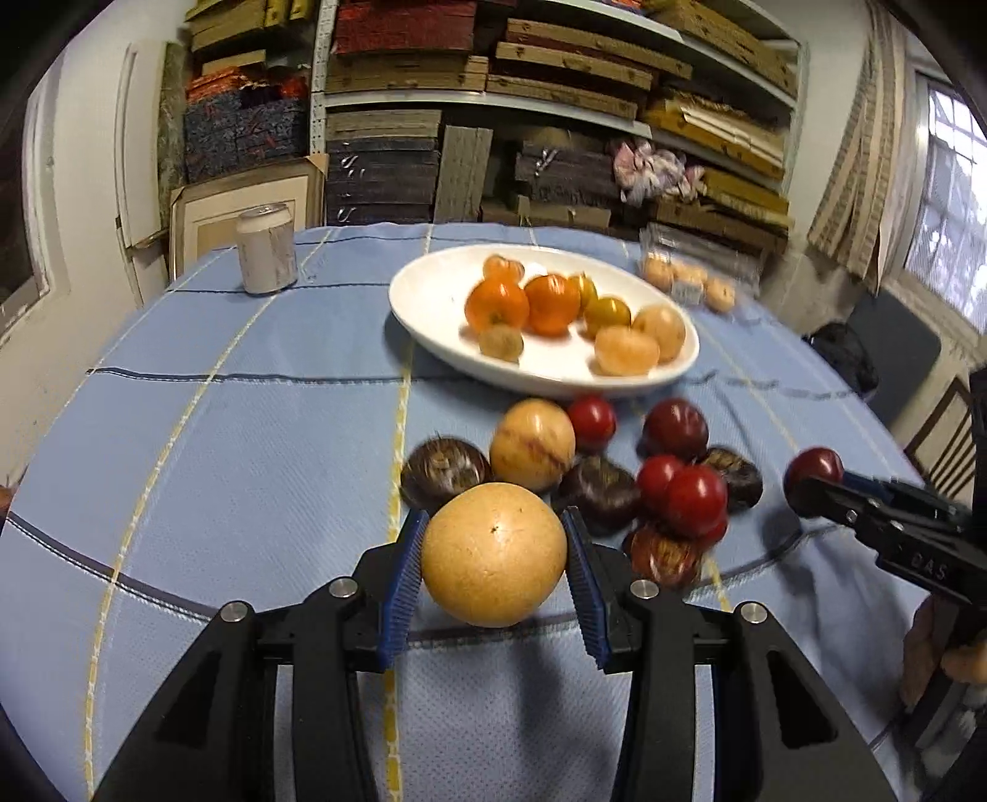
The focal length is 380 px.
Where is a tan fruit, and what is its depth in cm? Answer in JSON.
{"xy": [532, 451], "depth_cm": 16.3}
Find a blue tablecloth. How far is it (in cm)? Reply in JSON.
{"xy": [247, 463], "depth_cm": 18.0}
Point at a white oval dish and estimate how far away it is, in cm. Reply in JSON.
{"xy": [432, 309], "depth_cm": 30.7}
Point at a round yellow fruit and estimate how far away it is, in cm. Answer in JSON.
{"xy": [494, 549], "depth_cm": 9.2}
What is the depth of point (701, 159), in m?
1.08
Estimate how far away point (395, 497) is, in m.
0.18
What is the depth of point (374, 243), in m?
0.46
